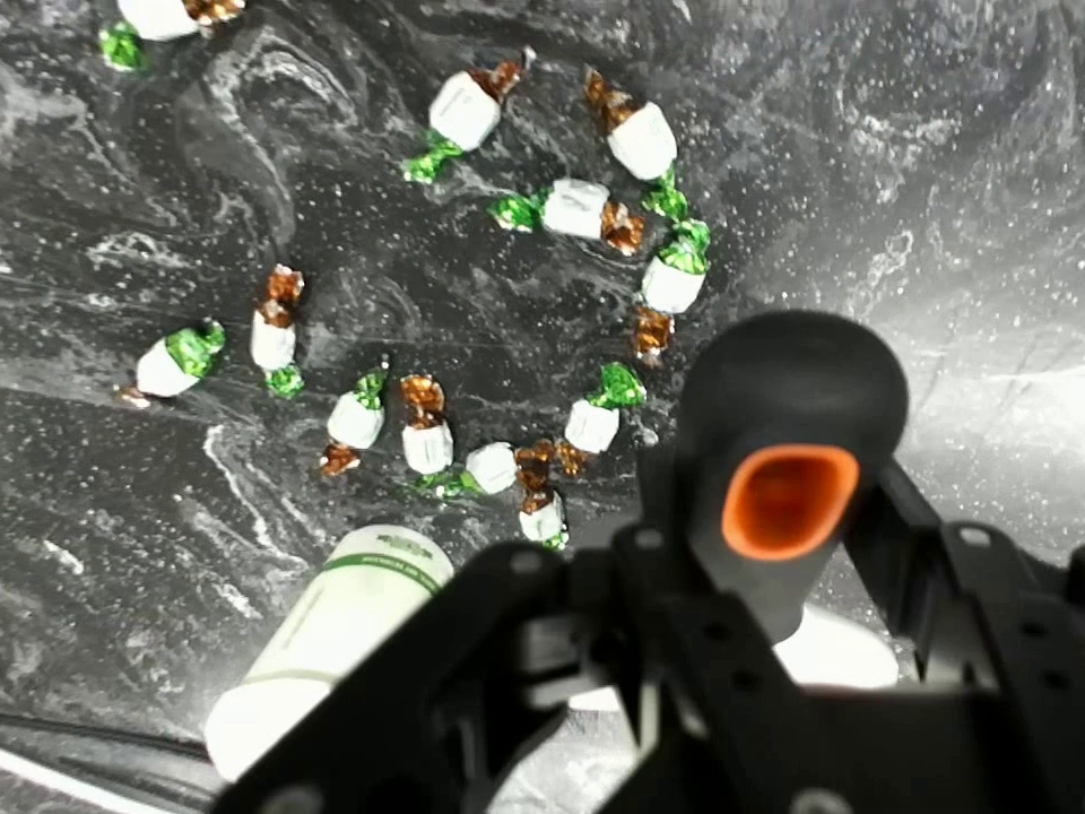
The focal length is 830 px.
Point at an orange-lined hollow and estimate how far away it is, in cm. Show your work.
Pixel: (789, 502)
Edges: (725, 503), (849, 503)
Size in the image = 849 − 725 = 124 px
True size ≈ 2.2 cm
Distance from the camera = focal length × true size ÷ size in the image = 830 × 2.2 ÷ 124 = 14.7 cm
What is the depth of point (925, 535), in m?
0.130
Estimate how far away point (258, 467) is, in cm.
39.2
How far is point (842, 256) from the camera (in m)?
0.321
